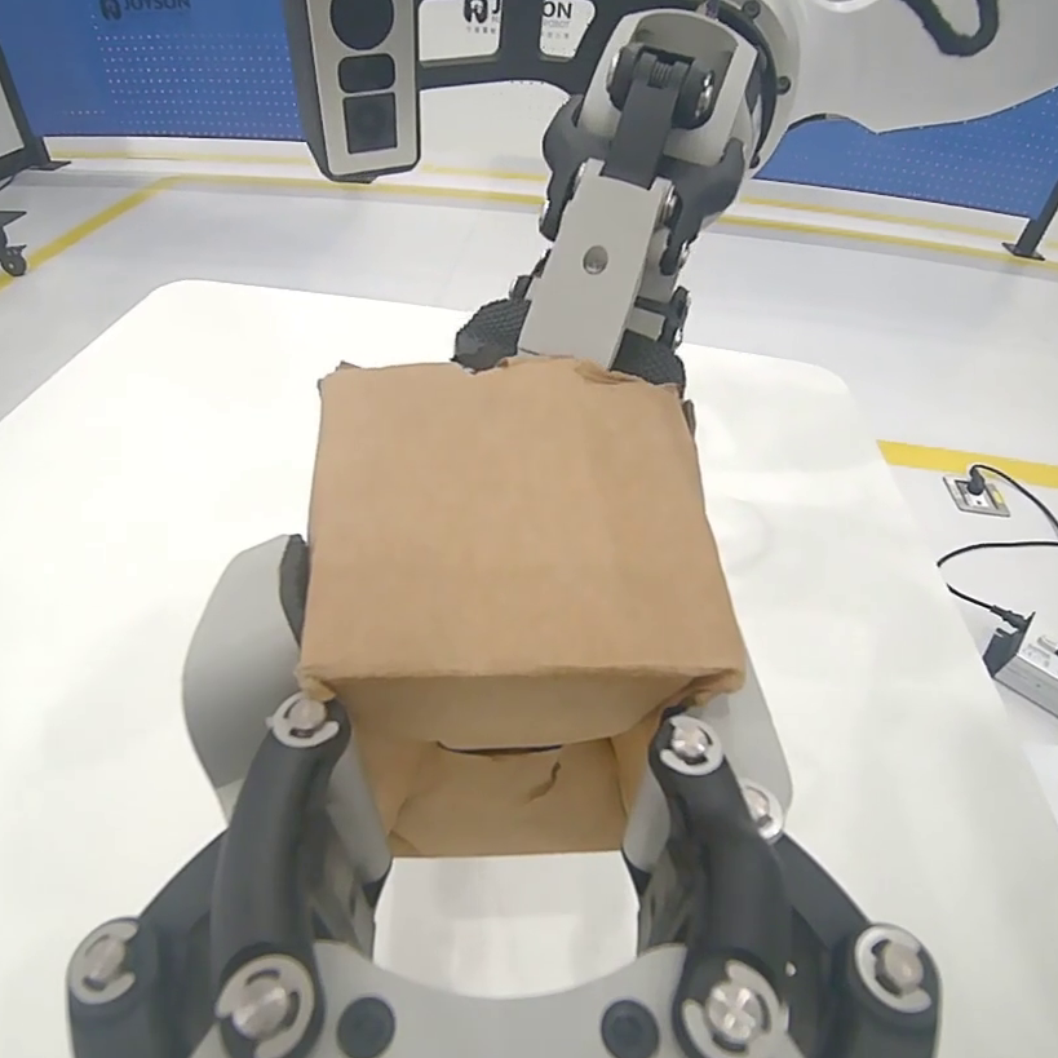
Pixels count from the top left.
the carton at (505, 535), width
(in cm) 6.6 cm.
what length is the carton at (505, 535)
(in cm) 10.0 cm.
